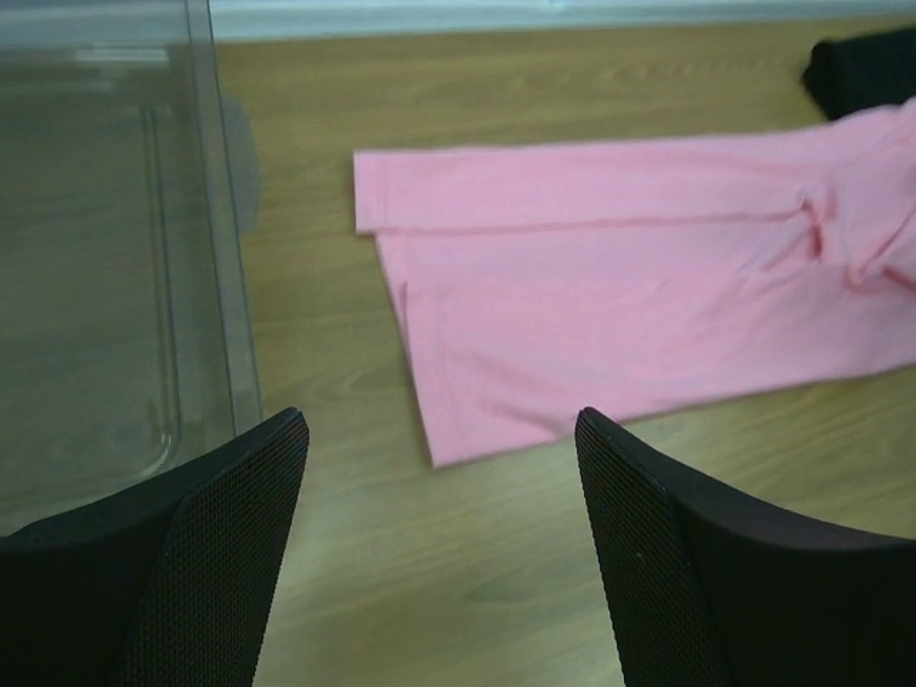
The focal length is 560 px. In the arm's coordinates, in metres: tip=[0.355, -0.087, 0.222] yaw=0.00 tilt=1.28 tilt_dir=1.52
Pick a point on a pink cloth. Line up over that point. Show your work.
Pink cloth: pixel (637, 278)
Where the gripper would land: (397, 508)
Gap right in the picture ≈ 0.183 m
Gap up in the picture ≈ 0.178 m
Picture right, in the arm's axes = (cos(yaw), sin(yaw)) = (cos(0.00), sin(0.00)) = (1.000, 0.000)
Picture up, in the arm's axes = (-sin(yaw), cos(yaw)) = (0.000, 1.000)
Move = gap right × picture right + gap up × picture up = 0.183 × (1.000, 0.000) + 0.178 × (0.000, 1.000) = (0.183, 0.178) m
Goal = tip + move = (0.355, -0.087) + (0.183, 0.178) = (0.538, 0.091) m
Distance to move = √(0.183² + 0.178²) = 0.255 m
Lined up already (within 0.02 m)? 0.255 ≥ 0.02, so no
